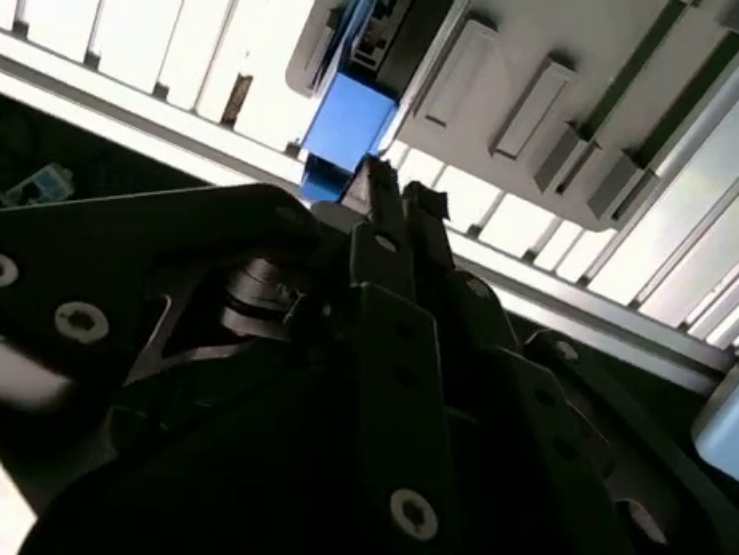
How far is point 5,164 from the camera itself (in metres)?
1.212

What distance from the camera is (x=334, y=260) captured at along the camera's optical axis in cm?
11.9

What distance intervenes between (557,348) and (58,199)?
4.293ft

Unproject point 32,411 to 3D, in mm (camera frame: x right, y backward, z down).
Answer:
(-37, -68, 15)

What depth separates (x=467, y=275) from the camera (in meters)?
0.132

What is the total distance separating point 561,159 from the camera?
0.331 m

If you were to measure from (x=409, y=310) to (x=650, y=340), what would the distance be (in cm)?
38.6

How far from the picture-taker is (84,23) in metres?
0.320

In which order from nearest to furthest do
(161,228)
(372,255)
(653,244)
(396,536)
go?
(396,536) < (161,228) < (372,255) < (653,244)

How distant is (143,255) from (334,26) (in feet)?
0.827

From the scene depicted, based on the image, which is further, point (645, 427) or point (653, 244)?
point (653, 244)

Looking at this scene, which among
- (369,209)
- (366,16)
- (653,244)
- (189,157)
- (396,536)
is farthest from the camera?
(653,244)

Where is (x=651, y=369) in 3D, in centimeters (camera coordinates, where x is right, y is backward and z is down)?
(19.2, -44.4, 6.3)

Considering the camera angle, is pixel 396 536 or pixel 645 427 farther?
pixel 645 427

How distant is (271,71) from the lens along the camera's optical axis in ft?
1.097

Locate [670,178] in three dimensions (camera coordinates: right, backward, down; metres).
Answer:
(0.172, -0.367, -0.057)

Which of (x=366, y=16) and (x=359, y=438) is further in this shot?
(x=366, y=16)

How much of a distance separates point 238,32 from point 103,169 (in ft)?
3.336

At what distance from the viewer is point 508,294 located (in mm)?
409

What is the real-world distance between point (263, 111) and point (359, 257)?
25.6cm

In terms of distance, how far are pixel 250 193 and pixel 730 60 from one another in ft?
0.965

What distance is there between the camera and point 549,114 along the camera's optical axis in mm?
330

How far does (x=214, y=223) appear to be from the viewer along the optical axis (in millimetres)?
100
